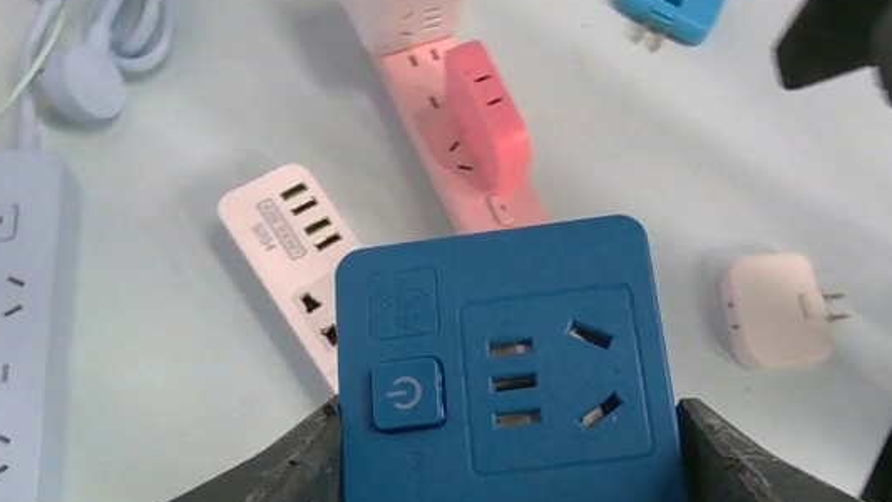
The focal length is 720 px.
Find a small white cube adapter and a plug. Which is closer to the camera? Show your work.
Small white cube adapter: at (780, 318), depth ≈ 40.3 cm
Plug: at (509, 424), depth ≈ 12.3 cm
Depths: 12.3 < 40.3
Answer: plug
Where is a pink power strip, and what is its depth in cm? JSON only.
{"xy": [494, 204], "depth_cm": 37.5}
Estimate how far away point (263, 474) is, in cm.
10.1
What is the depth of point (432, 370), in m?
0.124
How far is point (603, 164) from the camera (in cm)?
42.9
